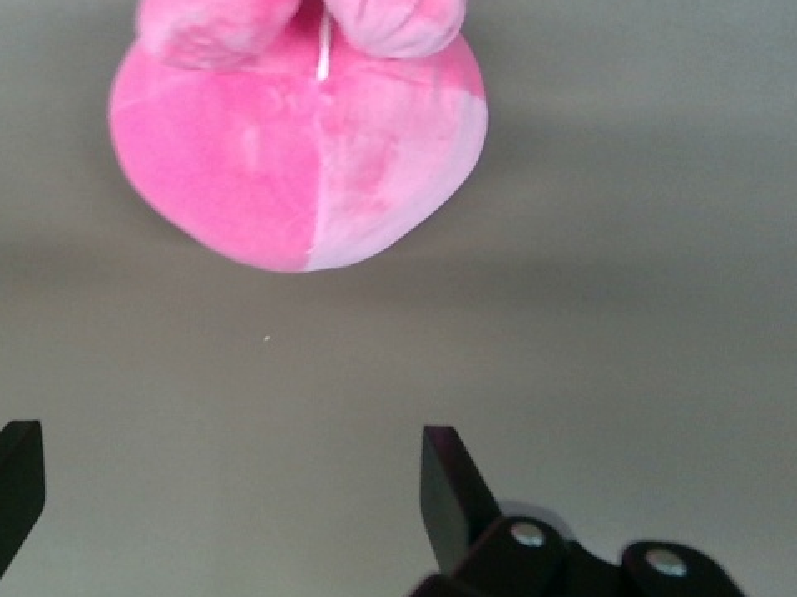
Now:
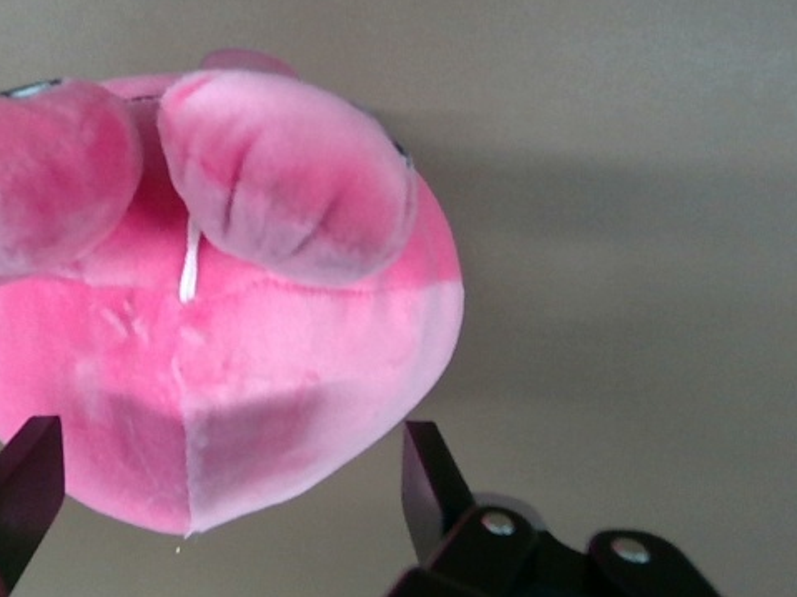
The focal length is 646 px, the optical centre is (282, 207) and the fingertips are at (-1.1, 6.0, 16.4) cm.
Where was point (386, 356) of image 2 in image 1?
[438, 133]
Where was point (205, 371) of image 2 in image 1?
[333, 123]
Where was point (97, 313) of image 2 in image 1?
[264, 92]
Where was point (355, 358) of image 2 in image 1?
[419, 130]
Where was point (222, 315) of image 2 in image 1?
[343, 88]
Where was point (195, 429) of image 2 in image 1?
[326, 162]
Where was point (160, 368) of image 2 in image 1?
[304, 124]
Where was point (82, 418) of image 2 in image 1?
[246, 169]
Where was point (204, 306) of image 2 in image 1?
[332, 83]
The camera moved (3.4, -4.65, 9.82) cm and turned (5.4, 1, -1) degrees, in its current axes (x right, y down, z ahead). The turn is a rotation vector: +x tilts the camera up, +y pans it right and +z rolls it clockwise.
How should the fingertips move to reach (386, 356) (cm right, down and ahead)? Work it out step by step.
Match in image 1: (438, 133)
Lens distortion: small
Corrected for the turn = (438, 133) rotated by (-5.4, -1, 1) degrees = (426, 197)
Disparity in y = 197 - 356 = -159 px
Pixels from centre = 197 - 207 = -10 px
Depth = (focal length × move down - pixels from centre × move ahead) / disparity = (646 × (-4.65) - (-10) × 9.82) / (-159) = (-3003.9 - (-98.2)) / (-159) = -2905.7 / (-159) = 18.3 cm
Right of the camera = (x - centre x) × depth / focal length = (386 - 282) × 18.3 / 646 = 2.9 cm
Down from the camera = (y - centre y) × depth / focal length = (356 - 207) × 18.3 / 646 = 4.2 cm
From the fingertips = (right, down, depth) - fingertips = (2.9, 4.2, 18.3) - (-1.1, 6.0, 16.4) = (4.0, -1.8, 1.9) cm
Would closing now pinch that exact spot? no
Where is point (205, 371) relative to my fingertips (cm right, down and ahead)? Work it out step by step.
Match in image 1: (333, 123)
Lens distortion: small
Corrected for the turn = (333, 123) rotated by (-5.4, -1, 1) degrees = (322, 185)
Disparity in y = 185 - 371 = -186 px
Pixels from centre = 185 - 207 = -22 px
Depth = (focal length × move down - pixels from centre × move ahead) / disparity = (646 × (-4.65) - (-22) × 9.82) / (-186) = (-3003.9 - (-216.04)) / (-186) = -2787.86 / (-186) = 15.0 cm
Right of the camera = (x - centre x) × depth / focal length = (205 - 282) × 15.0 / 646 = -1.8 cm
Down from the camera = (y - centre y) × depth / focal length = (371 - 207) × 15.0 / 646 = 3.8 cm
From the fingertips = (right, down, depth) - fingertips = (-1.8, 3.8, 15.0) - (-1.1, 6.0, 16.4) = (-0.7, -2.2, -1.4) cm
Would closing now pinch that exact spot? no
